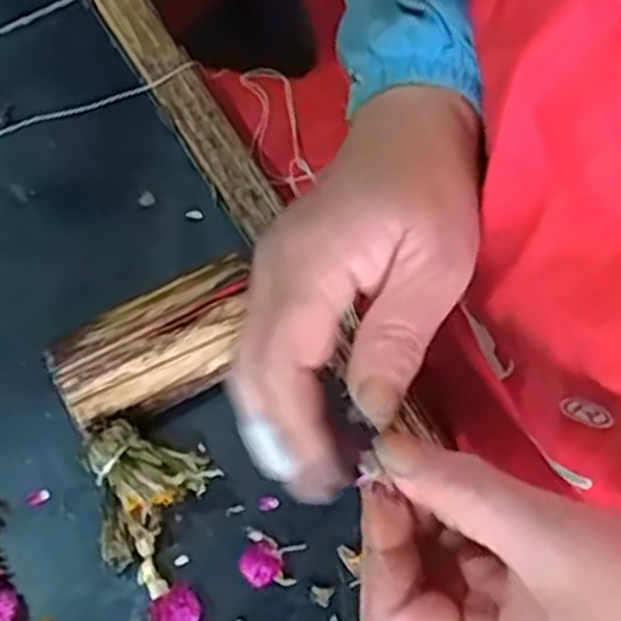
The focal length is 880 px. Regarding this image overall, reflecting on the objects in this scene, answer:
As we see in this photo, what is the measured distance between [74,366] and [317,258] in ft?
0.456

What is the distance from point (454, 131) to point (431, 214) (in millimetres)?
37

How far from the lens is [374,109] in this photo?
0.329 meters

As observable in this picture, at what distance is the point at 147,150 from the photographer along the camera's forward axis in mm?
457

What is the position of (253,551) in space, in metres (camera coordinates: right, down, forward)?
(-0.024, 0.102, 0.368)

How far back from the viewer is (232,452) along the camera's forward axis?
0.394 metres

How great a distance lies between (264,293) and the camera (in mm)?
292

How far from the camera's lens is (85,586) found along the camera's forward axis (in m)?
0.375

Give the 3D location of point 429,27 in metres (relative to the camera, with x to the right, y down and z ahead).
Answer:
(0.043, -0.103, 0.324)

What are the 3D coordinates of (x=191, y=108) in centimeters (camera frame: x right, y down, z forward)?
(-6.1, -10.4, 46.0)

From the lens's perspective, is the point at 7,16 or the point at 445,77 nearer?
the point at 445,77

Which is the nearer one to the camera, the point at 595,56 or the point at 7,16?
the point at 595,56

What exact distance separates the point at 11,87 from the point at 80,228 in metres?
0.092

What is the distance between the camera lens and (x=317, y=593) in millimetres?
370

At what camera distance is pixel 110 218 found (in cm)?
44.3

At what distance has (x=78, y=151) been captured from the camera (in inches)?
18.03

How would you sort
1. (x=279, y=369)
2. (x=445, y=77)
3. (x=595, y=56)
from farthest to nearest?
(x=445, y=77)
(x=279, y=369)
(x=595, y=56)

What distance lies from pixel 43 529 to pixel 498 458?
0.222 m

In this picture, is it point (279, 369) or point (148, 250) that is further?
point (148, 250)

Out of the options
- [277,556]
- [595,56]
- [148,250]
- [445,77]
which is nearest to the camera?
[595,56]

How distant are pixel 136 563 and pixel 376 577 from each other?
0.148 meters

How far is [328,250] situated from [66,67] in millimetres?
261

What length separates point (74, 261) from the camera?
0.432 metres
